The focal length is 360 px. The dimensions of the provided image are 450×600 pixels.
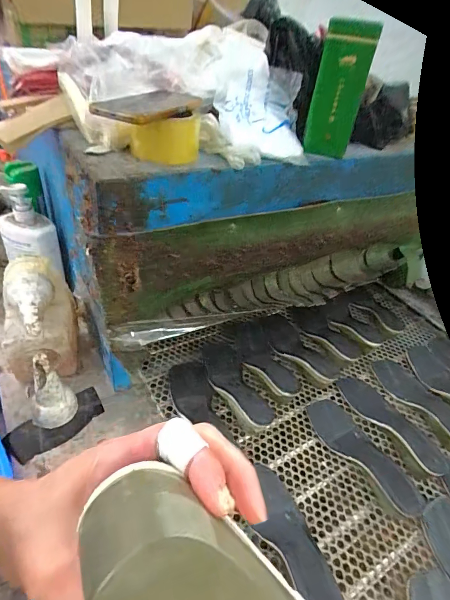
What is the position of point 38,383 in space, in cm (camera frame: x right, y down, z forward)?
(-29.2, 13.1, 56.2)

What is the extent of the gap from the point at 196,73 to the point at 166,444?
59.8cm

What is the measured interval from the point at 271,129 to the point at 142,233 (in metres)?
0.269

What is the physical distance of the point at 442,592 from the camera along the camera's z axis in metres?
0.500

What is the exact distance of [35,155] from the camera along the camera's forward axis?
2.339 ft

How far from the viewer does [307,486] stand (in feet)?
1.969

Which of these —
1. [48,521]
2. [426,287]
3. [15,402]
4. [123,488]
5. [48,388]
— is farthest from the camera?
[426,287]

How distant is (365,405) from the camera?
73.6 centimetres

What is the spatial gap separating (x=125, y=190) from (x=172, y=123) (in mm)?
118

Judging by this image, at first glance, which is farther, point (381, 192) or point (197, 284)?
point (381, 192)

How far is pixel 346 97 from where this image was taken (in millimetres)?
534

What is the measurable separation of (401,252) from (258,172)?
1.963 feet

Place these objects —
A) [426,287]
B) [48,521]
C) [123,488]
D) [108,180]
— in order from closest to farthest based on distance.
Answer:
[123,488] → [48,521] → [108,180] → [426,287]

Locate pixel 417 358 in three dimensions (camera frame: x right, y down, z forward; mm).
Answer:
(460, 138, 855)

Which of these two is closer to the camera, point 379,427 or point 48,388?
point 48,388

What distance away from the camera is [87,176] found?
444 mm

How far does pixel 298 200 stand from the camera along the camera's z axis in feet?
1.935

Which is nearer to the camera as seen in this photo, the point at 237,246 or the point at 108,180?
the point at 108,180

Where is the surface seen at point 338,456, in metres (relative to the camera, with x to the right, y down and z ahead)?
(0.203, 0.281, 0.643)

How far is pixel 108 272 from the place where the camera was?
496 millimetres

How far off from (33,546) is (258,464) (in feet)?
1.676

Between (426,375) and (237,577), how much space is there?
0.832m

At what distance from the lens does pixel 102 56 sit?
0.525 meters
